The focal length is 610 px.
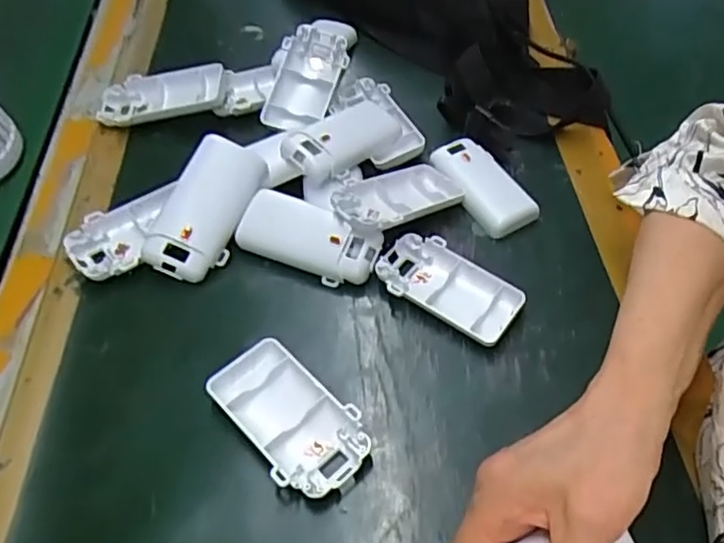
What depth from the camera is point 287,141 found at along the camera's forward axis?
17.89 inches

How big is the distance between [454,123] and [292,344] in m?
0.234

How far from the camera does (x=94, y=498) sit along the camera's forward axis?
0.336 metres

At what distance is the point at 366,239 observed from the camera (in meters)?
0.405

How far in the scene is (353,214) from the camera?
0.421 meters

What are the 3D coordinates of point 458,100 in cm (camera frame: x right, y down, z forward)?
(8.2, -14.1, 49.0)

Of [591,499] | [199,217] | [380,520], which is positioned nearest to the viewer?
[591,499]

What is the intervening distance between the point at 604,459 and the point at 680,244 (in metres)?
0.133

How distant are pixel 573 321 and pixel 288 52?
0.319m

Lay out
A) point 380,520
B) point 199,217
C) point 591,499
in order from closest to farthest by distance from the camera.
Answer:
point 591,499 < point 380,520 < point 199,217

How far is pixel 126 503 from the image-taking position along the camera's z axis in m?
0.334

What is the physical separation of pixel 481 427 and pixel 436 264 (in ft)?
0.384

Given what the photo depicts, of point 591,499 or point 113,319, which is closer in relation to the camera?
point 591,499

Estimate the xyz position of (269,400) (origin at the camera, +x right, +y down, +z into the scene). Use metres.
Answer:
(-0.047, 0.072, 0.358)

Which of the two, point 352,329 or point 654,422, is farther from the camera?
point 352,329

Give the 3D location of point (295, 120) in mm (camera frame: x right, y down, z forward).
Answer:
(-49, -123, 512)

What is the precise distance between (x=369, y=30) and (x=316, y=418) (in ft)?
1.325

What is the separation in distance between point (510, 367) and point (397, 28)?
14.73 inches

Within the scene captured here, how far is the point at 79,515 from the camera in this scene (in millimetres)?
333

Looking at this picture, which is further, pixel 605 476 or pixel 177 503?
pixel 177 503

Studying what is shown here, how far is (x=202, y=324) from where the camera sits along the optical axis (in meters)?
0.408

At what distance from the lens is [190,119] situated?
0.521 m

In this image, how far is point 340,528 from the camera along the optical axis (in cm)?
32.1
